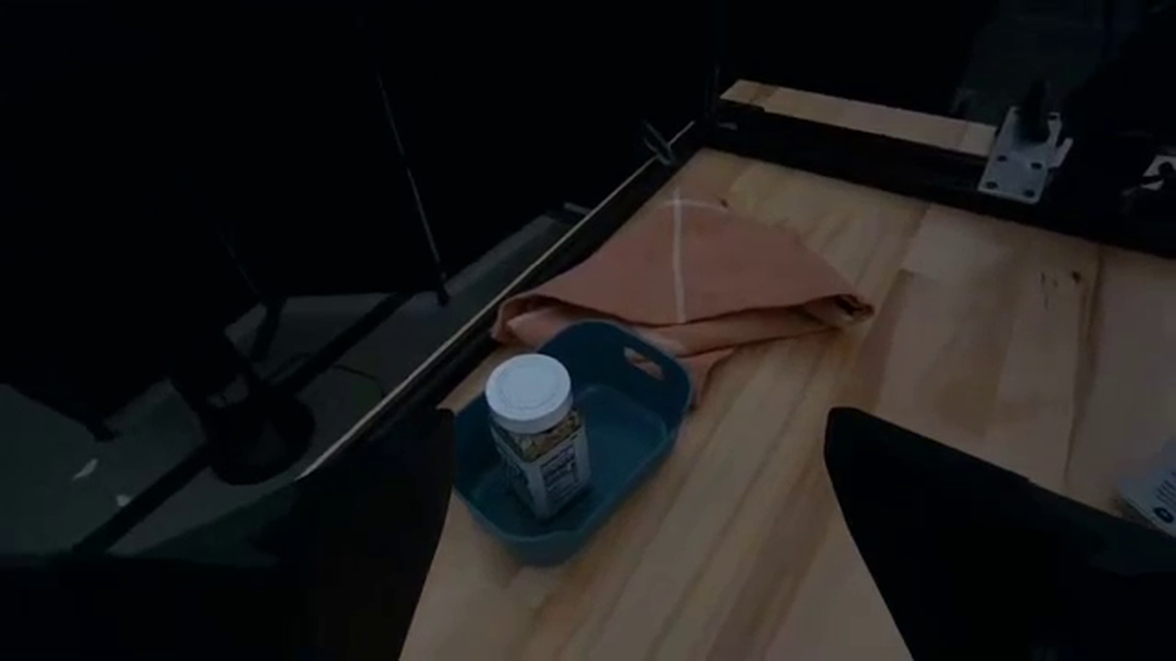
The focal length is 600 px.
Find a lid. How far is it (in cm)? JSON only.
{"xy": [528, 384], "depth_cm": 31.4}
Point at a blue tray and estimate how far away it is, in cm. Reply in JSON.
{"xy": [631, 403], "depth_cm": 42.9}
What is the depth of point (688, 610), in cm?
33.3
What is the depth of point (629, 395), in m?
0.43
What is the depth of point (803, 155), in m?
0.65
